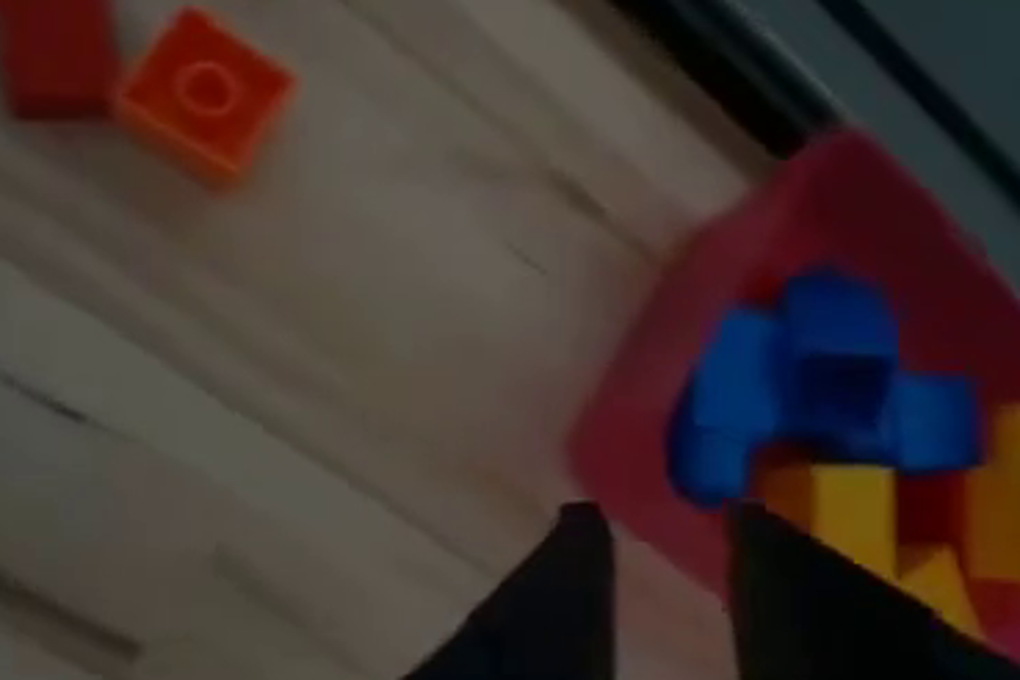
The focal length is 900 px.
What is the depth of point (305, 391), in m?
0.241
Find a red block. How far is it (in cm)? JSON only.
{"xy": [45, 53], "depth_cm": 20.7}
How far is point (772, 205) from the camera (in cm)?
24.3
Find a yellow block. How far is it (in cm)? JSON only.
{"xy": [830, 498], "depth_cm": 27.9}
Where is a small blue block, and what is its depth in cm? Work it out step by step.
Position in the image: (935, 416)
Edges: (934, 377), (934, 471)
Size in pixels = 471 - 377 = 94 px
Real size ≈ 3.2 cm
Depth = focal length · real size / size in pixels = 900 · 3.2 / 94 = 30.6 cm
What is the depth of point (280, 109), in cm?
22.8
